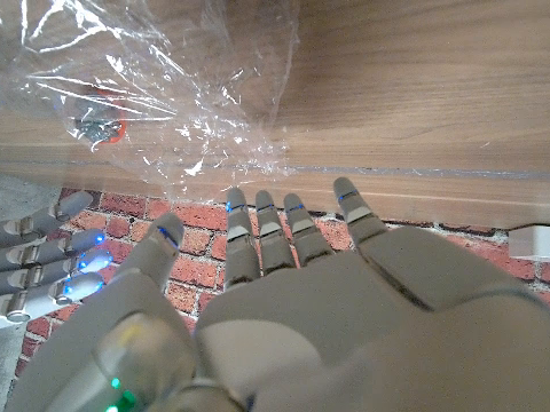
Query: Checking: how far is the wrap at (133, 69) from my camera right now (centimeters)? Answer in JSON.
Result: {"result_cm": 17.3}
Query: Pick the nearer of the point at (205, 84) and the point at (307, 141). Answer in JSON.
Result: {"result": "point at (205, 84)"}
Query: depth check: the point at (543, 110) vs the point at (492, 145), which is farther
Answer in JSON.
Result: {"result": "point at (492, 145)"}
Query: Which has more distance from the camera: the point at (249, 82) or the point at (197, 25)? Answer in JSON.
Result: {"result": "point at (249, 82)"}
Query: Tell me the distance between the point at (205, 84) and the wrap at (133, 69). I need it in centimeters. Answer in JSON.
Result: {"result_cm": 5.2}
